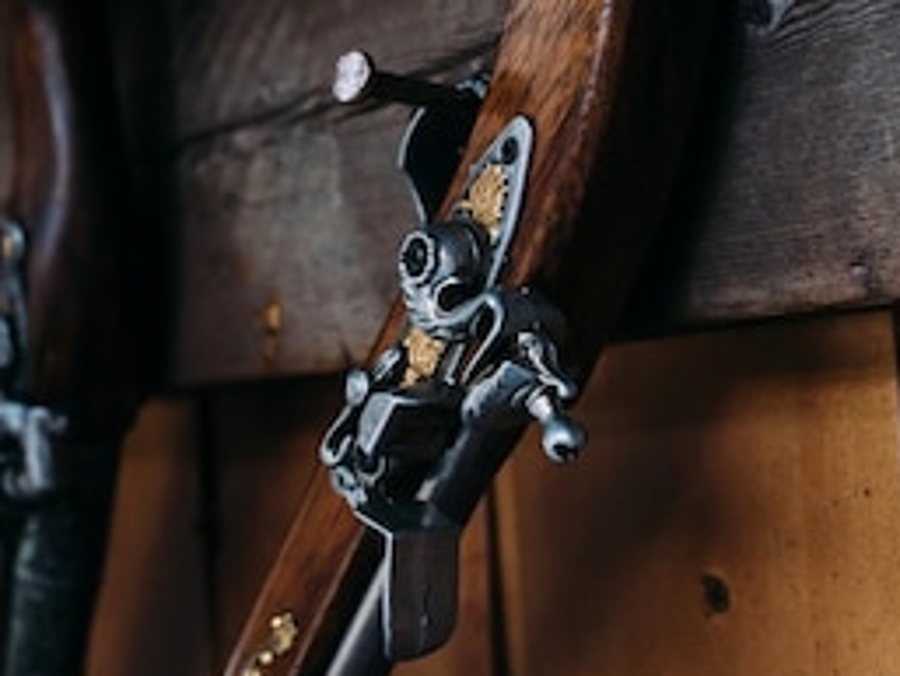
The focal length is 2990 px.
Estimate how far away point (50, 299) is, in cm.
84.8
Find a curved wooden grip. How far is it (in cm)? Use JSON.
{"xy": [64, 145], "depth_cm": 85.2}
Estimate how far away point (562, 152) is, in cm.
67.5
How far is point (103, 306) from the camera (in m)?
0.852
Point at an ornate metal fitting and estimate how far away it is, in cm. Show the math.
Pixel: (453, 394)
Edges: (390, 653), (516, 120)
Span in the image = √((516 - 390)² + (653 - 120)²) = 548 px
True span ≈ 12.4 cm
Distance from the camera = focal length · true span / span in the image = 2990 · 12.4 / 548 = 67.7 cm
